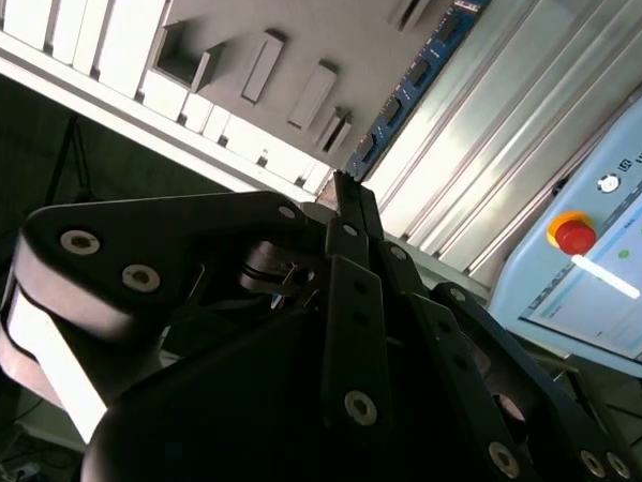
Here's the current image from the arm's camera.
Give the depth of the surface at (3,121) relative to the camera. 1204 mm.
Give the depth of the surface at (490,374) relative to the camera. 105 mm.
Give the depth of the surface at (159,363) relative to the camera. 73 mm.
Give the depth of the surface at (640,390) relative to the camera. 1648 mm.
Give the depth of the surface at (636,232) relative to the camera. 372 mm.
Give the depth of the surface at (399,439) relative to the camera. 72 mm.
